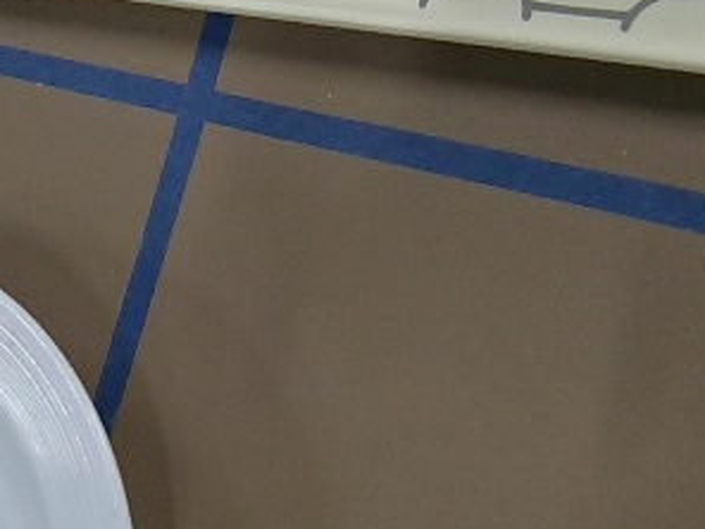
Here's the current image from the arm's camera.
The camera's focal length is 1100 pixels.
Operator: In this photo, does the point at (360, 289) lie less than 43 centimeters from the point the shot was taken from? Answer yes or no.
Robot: yes
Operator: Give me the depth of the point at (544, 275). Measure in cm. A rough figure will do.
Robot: Somewhere near 30 centimeters.
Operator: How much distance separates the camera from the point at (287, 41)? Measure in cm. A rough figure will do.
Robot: I'd say 34 centimeters.
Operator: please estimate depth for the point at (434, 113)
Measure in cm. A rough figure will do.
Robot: Roughly 32 centimeters from the viewpoint.
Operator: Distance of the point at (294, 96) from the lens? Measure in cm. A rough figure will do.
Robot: I'd say 33 centimeters.
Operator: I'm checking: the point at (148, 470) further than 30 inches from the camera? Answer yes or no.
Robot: no
